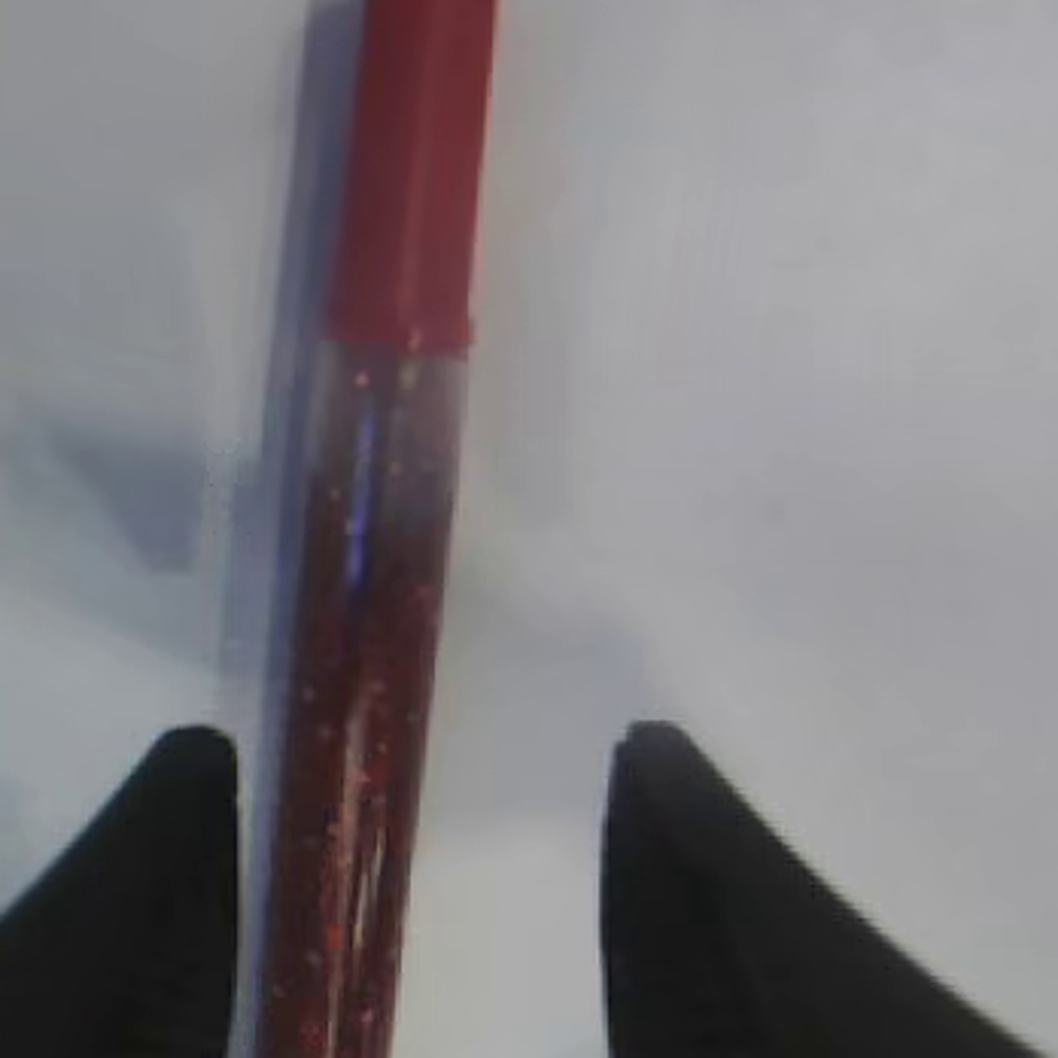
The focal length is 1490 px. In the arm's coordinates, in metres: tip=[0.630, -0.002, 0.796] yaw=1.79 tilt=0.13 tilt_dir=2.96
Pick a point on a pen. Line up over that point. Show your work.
Pen: pixel (384, 424)
Spot straight below the gripper: (411, 736)
Gap right in the image ~ -0.003 m
Gap up in the image ~ 0.029 m
Image right, in the arm's axes = (cos(yaw), sin(yaw)) = (cos(1.79), sin(1.79)) = (-0.217, 0.976)
Image up, in the arm's axes = (-sin(yaw), cos(yaw)) = (-0.976, -0.217)
Move = gap right * image right + gap up * image up = -0.003 * (-0.217, 0.976) + 0.029 * (-0.976, -0.217) = (-0.028, -0.009) m
Target = tip + move = (0.630, -0.002) + (-0.028, -0.009) = (0.602, -0.011) m
Length of the move = sqrt((-0.028)**2 + (-0.009)**2) = 0.029 m
Lined up before the move (within 0.02 m)? 0.029 >= 0.02, so no
